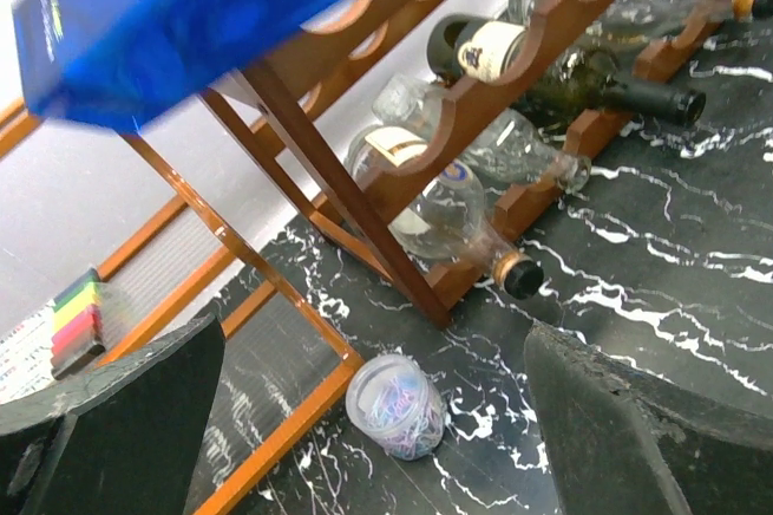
<question>After going 30 cm forward, am I still short of the rack near (325,174)?</question>
<answer>Nope.</answer>
<question>sideways move needed to align with the rack near (325,174), in centimeters? Use a full sentence.</question>
<answer>Laterally, the rack near (325,174) lies away from the gripper tips by 3.0 cm left.</answer>
<question>Give the lateral move that would center the gripper on the blue bottle near (158,44). Answer in centimeters. Use a full sentence.</question>
<answer>The lateral shift required before the jaws line up with the blue bottle near (158,44) is 8.8 cm left.</answer>
<question>Along the gripper's pointing direction, how far is the fingertip plane from the blue bottle near (158,44), in centimeters? Use a full sentence.</question>
<answer>The fingertips would draw level with the blue bottle near (158,44) after a forward move of 12.5 cm.</answer>
